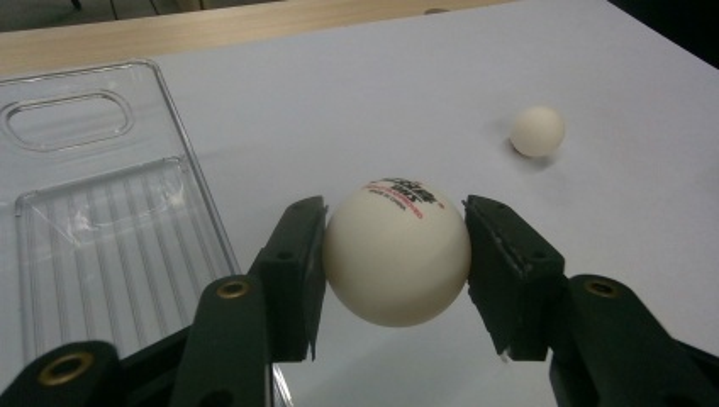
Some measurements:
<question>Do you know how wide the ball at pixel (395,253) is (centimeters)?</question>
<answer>3.3</answer>
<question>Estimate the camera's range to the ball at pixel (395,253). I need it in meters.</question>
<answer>0.073</answer>
